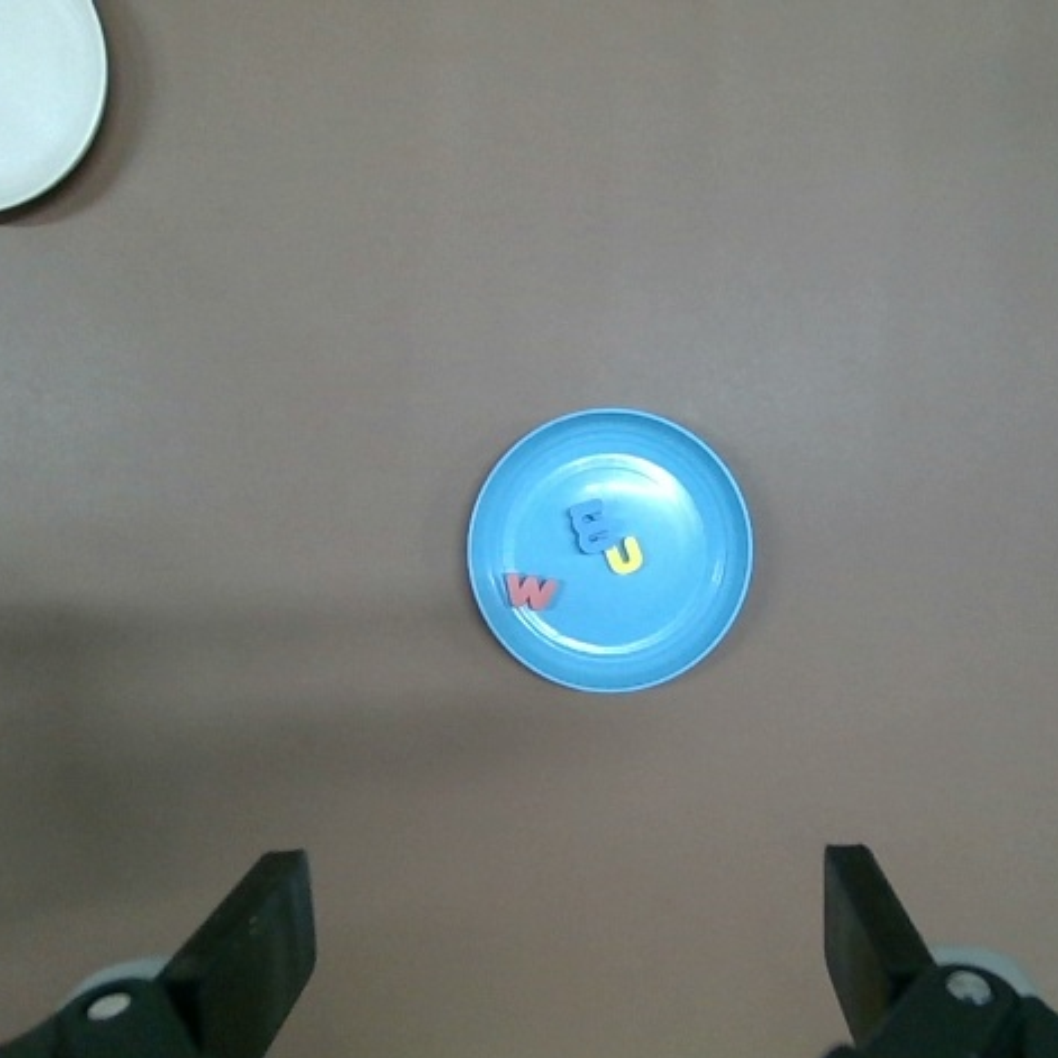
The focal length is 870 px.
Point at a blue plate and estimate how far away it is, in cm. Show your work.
Position in the image: (609, 537)
Edges: (468, 550), (751, 550)
Size in the image = 751 - 468 = 283 px
Actual size: about 19.7 cm
Distance = focal length * actual size / size in the image = 870 * 19.7 / 283 = 60.6 cm
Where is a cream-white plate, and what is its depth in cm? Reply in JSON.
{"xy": [5, 77], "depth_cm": 57.7}
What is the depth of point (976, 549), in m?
0.639
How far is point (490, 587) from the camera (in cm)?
60.7
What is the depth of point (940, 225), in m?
0.621
